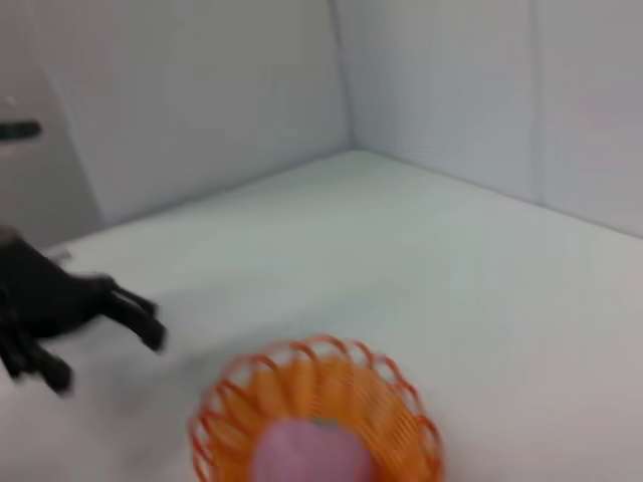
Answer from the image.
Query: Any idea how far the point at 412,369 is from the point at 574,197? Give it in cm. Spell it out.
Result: Twenty-seven centimetres.
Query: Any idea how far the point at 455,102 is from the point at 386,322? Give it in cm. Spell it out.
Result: Thirty-two centimetres.
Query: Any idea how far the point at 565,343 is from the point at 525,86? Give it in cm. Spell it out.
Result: Twenty-eight centimetres.
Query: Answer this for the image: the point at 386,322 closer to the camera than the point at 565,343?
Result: No.
